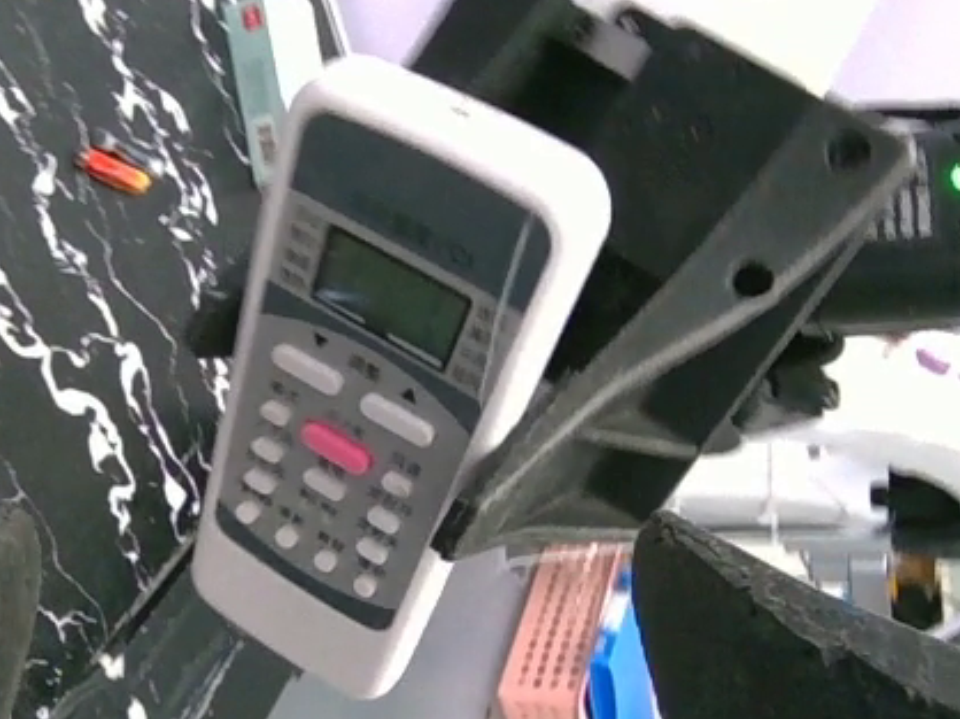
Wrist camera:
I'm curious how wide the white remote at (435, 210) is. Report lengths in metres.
about 0.050 metres

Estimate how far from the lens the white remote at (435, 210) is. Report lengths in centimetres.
about 15.1 centimetres

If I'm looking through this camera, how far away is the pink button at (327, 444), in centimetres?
about 18.0 centimetres

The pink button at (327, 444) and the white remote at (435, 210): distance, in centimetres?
about 5.0 centimetres

